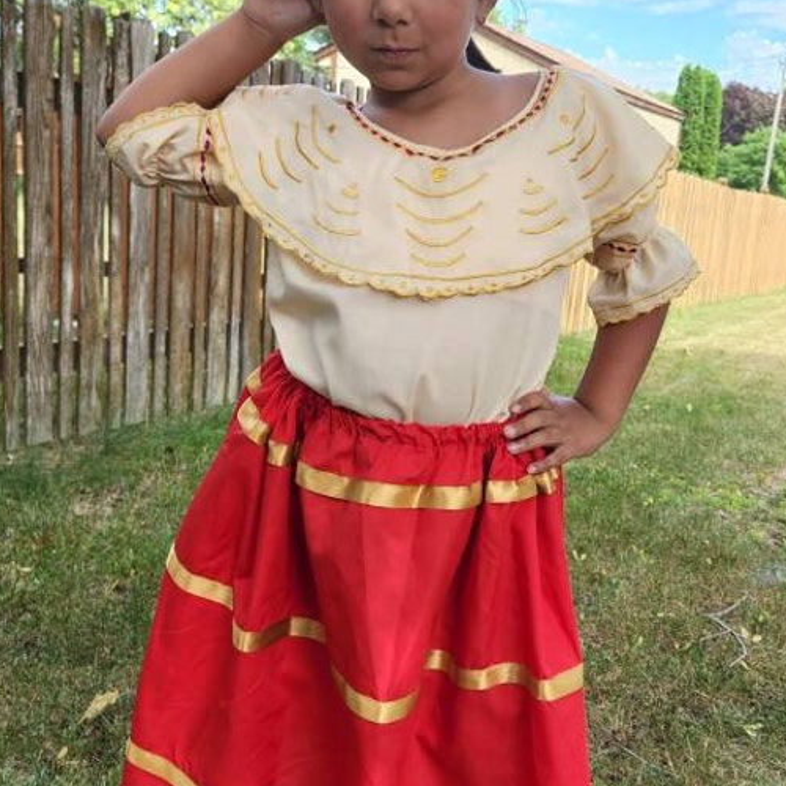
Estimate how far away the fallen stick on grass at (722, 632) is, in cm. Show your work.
Edges: (741, 596), (746, 666)
Actual size: about 22.0 cm
Apparent size = sqrt((746 - 741)^2 + (666 - 596)^2) = 70 px
Focal length: about 1020 px
Depth = focal length * actual size / apparent size = 1020 * 22.0 / 70 = 320.6 cm
